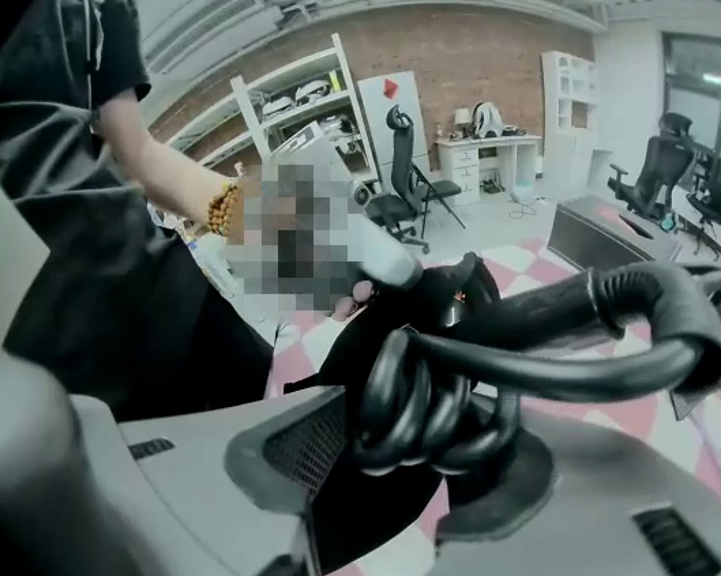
(1) depth of point (228, 127)
In centimetres, please. Reply in plain English.
Solution: Around 199 cm.
(2) Okay, point (331, 409) versus point (541, 130): which one's closer to the camera? Reply in plain English.
Solution: Point (331, 409) is closer.
(3) How far away from the viewer does point (570, 211) sit? In centimetres, please. Reply in plain English.
Solution: 22 cm, roughly.
(4) Depth to point (552, 124), please. In centimetres, please. Reply in plain English.
Solution: Approximately 165 cm.
(5) Which of point (296, 407) and point (232, 169) is the camera farther from? Reply in plain English.
Solution: That would be point (232, 169).
